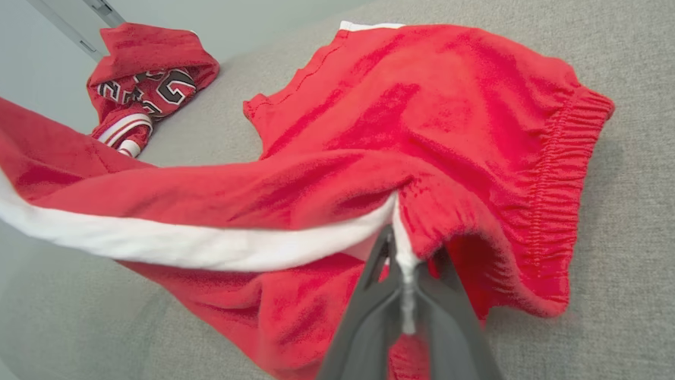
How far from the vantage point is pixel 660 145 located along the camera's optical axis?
14.4 centimetres

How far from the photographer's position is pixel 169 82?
1.661 feet

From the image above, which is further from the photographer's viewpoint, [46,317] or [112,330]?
[46,317]

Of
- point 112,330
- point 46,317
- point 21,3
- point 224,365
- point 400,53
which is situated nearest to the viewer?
point 224,365

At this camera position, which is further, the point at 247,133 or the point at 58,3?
the point at 58,3

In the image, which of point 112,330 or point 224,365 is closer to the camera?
point 224,365

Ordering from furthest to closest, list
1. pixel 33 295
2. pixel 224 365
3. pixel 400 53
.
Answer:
1. pixel 33 295
2. pixel 400 53
3. pixel 224 365

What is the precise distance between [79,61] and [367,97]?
39.69 inches

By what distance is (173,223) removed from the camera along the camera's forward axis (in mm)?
159

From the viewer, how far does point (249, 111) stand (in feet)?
1.161

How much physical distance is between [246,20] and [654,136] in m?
0.906

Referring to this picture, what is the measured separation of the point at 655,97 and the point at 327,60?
243 mm

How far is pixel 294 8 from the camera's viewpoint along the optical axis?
2.708 ft

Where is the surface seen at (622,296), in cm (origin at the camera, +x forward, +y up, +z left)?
(12.4, -4.0, -10.7)

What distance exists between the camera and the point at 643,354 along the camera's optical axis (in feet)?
0.369

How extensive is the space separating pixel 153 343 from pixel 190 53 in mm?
363

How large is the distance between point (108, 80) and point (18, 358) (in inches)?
12.25

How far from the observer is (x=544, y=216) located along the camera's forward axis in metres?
0.136

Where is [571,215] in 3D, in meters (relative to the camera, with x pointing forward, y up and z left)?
(0.132, -0.010, -0.090)

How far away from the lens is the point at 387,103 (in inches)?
9.08

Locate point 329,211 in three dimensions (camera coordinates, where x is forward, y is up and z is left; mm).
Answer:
(123, -7, 2)

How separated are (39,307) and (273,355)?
409 mm

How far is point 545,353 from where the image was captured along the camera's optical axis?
131 mm
